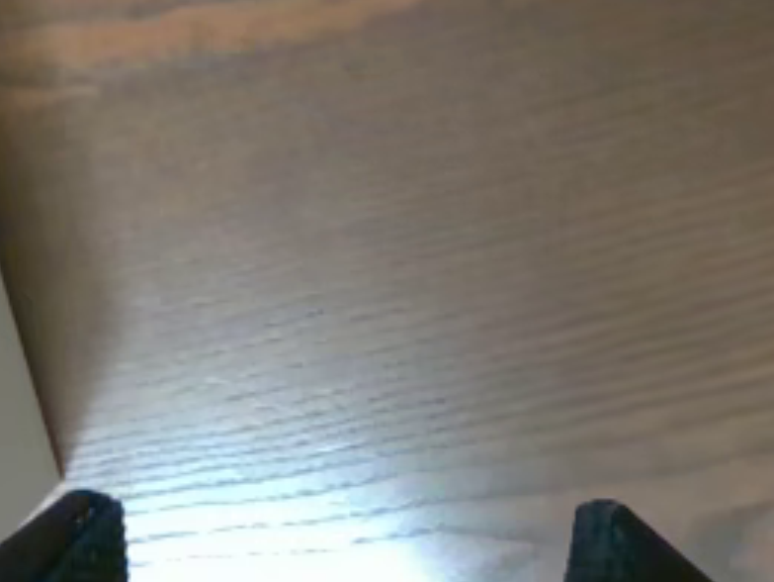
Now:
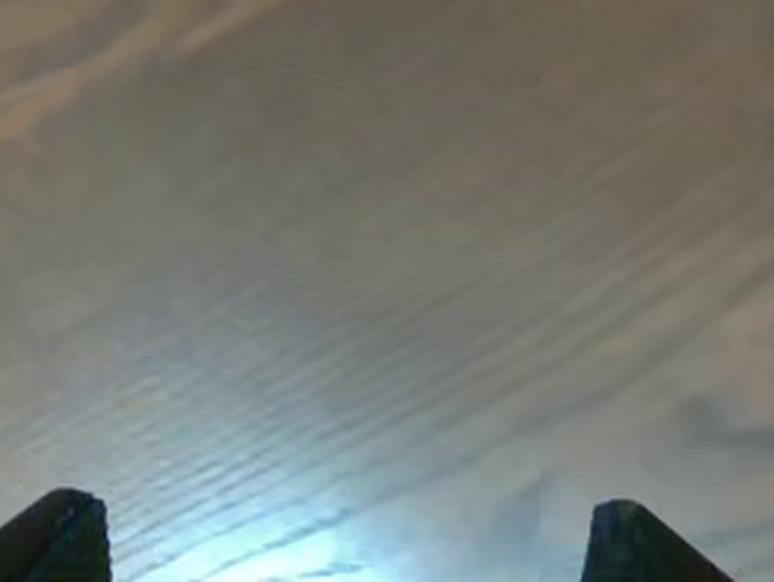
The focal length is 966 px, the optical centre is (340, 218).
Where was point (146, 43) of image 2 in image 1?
out of view
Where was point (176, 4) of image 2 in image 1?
out of view
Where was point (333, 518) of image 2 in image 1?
[540, 486]
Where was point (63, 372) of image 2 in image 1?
[321, 271]
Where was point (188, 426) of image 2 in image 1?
[426, 357]
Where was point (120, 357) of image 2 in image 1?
[380, 272]
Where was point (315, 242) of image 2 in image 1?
[604, 213]
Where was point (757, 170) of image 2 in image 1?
out of view
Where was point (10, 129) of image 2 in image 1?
[340, 20]
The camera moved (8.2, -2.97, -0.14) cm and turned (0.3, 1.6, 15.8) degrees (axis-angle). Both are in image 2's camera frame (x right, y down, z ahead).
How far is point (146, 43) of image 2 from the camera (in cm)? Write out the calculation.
In image 1: out of view, so can't triangulate
Depth ≈ 31.3 cm
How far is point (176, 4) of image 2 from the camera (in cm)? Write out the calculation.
In image 1: out of view, so can't triangulate
Depth ≈ 31.2 cm
